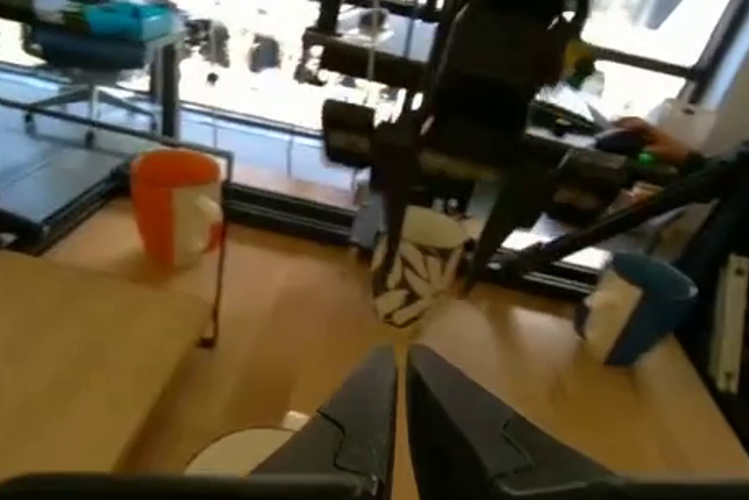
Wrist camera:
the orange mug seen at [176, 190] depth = 49.5 centimeters.
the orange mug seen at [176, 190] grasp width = 8.5 centimeters.
